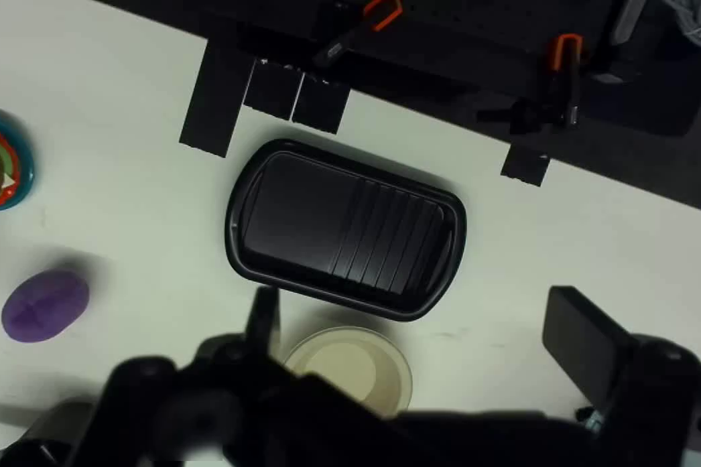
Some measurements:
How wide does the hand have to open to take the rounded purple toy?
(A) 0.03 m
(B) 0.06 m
B
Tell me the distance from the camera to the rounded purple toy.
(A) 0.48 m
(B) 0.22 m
A
